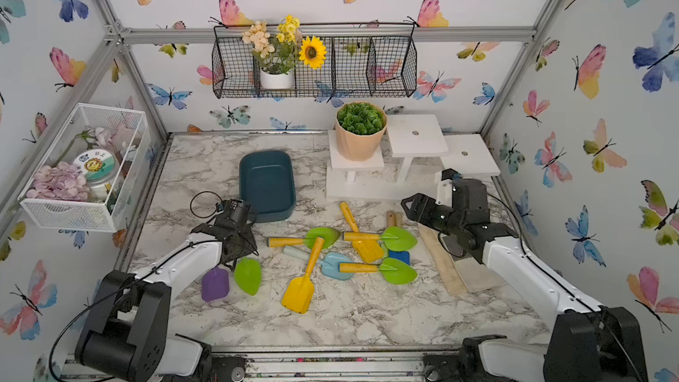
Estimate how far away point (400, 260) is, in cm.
91.7
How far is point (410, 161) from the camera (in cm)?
99.3
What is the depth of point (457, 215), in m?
0.714
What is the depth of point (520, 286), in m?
0.527
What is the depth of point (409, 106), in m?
1.186
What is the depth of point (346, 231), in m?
0.987
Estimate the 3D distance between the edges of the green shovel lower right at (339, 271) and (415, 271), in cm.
20.9
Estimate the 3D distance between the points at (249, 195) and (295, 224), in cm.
17.8
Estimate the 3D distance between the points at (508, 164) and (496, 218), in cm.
23.0
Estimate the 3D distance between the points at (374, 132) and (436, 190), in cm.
20.4
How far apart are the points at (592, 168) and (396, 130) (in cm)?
45.5
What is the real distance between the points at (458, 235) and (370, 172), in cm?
46.1
